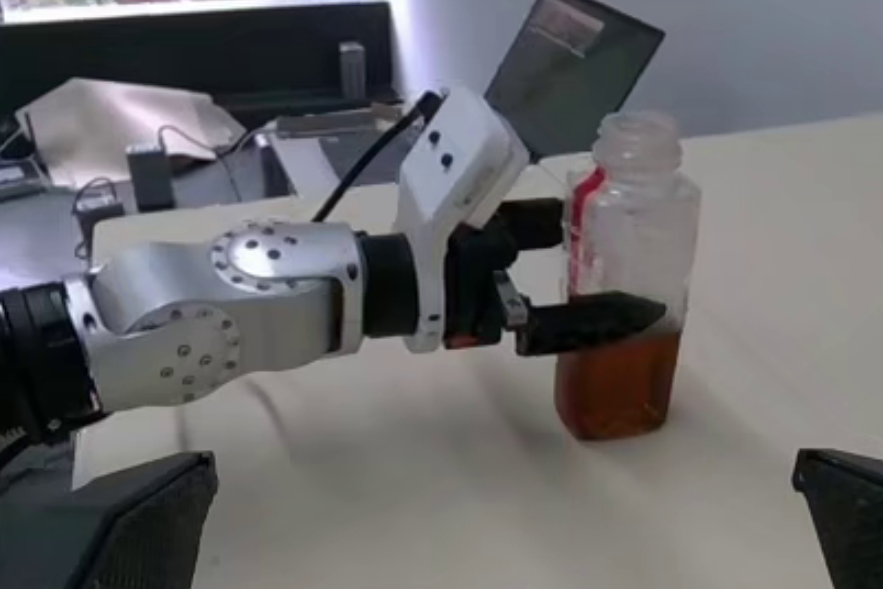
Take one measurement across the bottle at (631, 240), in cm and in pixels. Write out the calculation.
Physical span ≈ 15.5 cm
Endpoints: (615, 439), (642, 112)
Span in the image = √((642 − 615)² + (439 − 112)²) = 328 px
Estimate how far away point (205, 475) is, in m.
0.100
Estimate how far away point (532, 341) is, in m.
0.387
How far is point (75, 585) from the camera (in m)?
0.068
